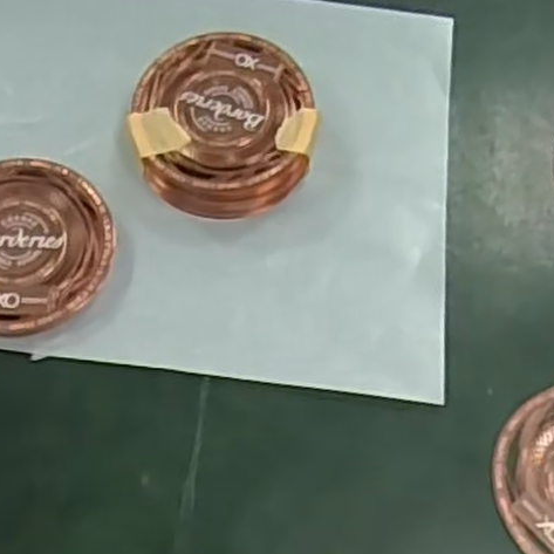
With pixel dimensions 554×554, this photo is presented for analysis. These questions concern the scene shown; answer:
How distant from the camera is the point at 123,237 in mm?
283

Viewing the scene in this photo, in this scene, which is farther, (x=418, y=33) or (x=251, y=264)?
(x=418, y=33)

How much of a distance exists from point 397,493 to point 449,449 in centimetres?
2.1

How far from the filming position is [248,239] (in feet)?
0.940

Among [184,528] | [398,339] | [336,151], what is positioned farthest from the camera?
[336,151]

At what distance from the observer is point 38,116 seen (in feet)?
0.982

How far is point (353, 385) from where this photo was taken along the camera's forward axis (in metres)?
0.268

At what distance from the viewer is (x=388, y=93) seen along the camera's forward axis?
0.314 meters

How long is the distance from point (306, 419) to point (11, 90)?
0.156 metres

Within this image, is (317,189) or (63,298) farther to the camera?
(317,189)

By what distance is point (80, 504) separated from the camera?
250 mm

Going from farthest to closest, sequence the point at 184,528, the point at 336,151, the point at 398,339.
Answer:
the point at 336,151 → the point at 398,339 → the point at 184,528

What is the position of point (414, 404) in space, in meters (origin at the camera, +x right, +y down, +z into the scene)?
(0.042, 0.039, 0.268)

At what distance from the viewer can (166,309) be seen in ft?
0.898

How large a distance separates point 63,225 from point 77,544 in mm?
99

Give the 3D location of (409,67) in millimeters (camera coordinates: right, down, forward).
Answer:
(49, -78, 320)

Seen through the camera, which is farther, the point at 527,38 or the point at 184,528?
the point at 527,38

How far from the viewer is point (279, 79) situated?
0.290 metres

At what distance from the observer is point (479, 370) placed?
276mm

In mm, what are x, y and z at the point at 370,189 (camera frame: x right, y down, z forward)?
(32, -31, 300)

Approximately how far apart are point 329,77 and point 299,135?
0.043 m

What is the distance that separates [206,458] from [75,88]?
141 mm

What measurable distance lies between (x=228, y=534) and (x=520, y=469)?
90 millimetres
